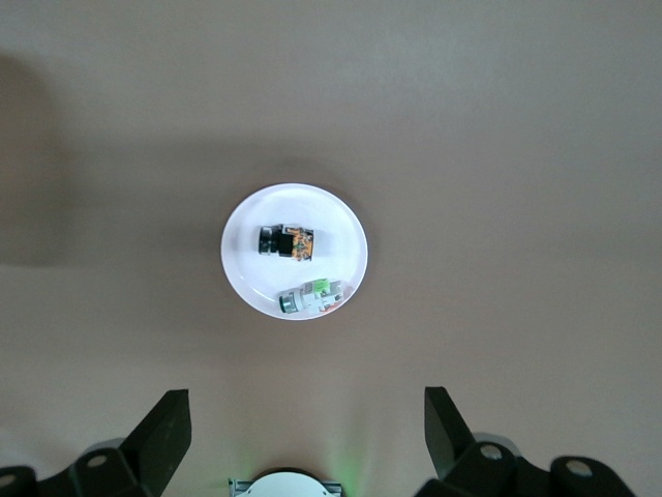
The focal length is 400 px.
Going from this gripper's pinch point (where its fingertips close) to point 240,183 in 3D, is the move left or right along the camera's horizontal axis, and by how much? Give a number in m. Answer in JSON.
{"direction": "left", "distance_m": 0.103}

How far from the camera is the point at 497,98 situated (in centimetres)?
46.0

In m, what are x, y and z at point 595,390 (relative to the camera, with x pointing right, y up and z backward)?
(0.402, -0.216, -0.608)

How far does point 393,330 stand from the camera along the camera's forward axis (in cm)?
56.7

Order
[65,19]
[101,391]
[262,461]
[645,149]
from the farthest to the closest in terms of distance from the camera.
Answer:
[262,461]
[101,391]
[645,149]
[65,19]

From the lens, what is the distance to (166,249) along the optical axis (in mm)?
520

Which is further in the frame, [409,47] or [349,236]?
[349,236]

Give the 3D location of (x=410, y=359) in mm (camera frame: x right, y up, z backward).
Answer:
(112, -160, -584)

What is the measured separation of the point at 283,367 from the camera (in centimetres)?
58.6

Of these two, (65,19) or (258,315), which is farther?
(258,315)

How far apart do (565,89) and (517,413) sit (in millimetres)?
471

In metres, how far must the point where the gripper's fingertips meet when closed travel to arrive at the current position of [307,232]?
0.348

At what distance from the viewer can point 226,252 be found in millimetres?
508

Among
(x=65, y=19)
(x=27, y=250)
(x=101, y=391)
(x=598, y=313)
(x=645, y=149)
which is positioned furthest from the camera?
(x=101, y=391)

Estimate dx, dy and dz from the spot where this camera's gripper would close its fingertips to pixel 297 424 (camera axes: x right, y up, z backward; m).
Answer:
(-0.045, -0.212, -0.460)

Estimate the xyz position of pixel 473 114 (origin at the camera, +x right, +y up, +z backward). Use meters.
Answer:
(0.164, 0.159, -0.466)

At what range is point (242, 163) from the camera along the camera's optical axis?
48.3cm

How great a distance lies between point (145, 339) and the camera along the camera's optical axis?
56.7 cm

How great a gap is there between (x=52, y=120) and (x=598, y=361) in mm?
799

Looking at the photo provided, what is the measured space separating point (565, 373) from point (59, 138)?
2.475ft

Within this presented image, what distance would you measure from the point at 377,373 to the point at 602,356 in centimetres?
33.4

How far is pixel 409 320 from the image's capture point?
1.840 ft

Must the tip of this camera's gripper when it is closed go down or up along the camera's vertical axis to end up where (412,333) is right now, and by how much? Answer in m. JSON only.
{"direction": "down", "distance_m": 0.059}

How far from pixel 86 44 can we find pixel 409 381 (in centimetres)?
59.4

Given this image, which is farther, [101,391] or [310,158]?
[101,391]

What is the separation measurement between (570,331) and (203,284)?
0.522 meters

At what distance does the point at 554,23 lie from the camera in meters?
0.433
